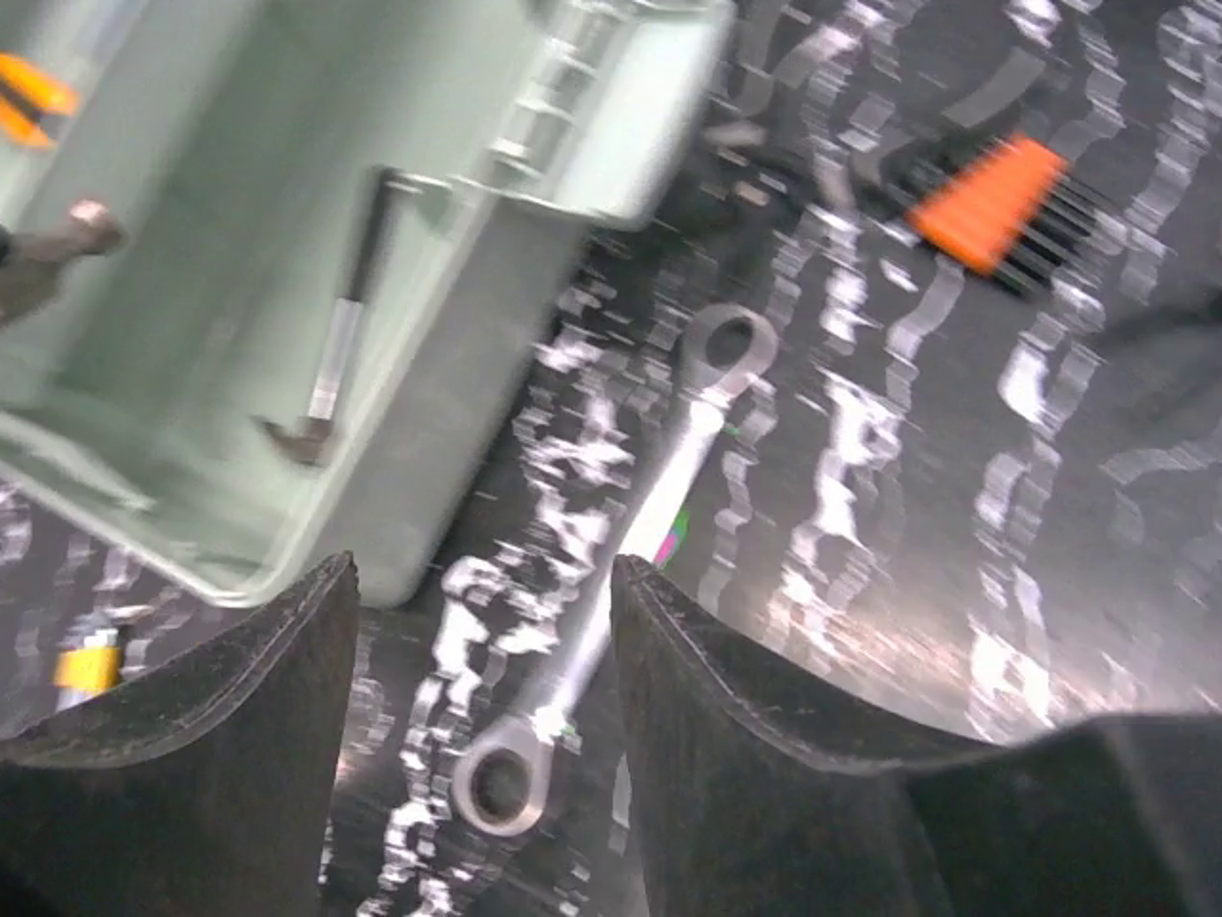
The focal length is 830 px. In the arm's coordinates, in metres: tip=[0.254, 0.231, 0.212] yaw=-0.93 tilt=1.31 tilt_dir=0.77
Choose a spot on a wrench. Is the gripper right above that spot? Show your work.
Wrench: at (505, 765)
Spot straight below the gripper: (680, 696)
Offset right in the picture ≈ -0.070 m
Offset up in the picture ≈ -0.022 m
Picture right, in the arm's axes = (cos(yaw), sin(yaw)) = (cos(-0.93), sin(-0.93)) = (0.598, -0.802)
Picture up, in the arm's axes = (-sin(yaw), cos(yaw)) = (0.802, 0.598)
Move = offset right * picture right + offset up * picture up = -0.070 * (0.598, -0.802) + (-0.022) * (0.802, 0.598) = (-0.060, 0.043) m
Target = tip + move = (0.254, 0.231) + (-0.060, 0.043) = (0.194, 0.274) m
Distance to move = sqrt((-0.060)^2 + 0.043^2) = 0.074 m
Lined up (within 0.02 m)? 0.074 >= 0.02, so no
